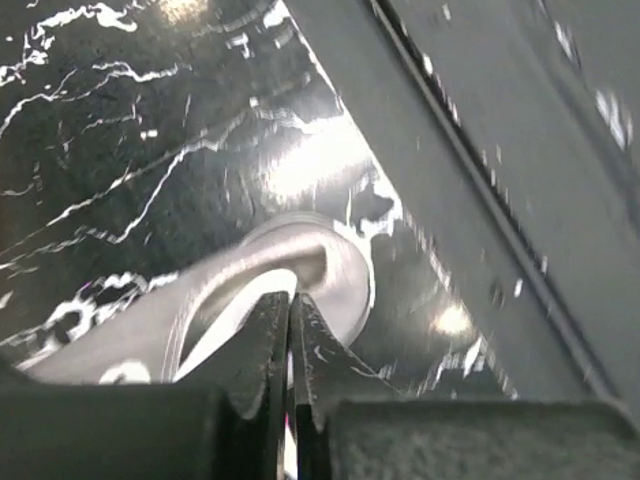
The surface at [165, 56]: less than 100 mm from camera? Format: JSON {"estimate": false}
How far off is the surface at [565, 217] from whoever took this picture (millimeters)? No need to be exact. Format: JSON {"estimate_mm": 260}
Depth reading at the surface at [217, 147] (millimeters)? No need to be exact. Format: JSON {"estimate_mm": 263}
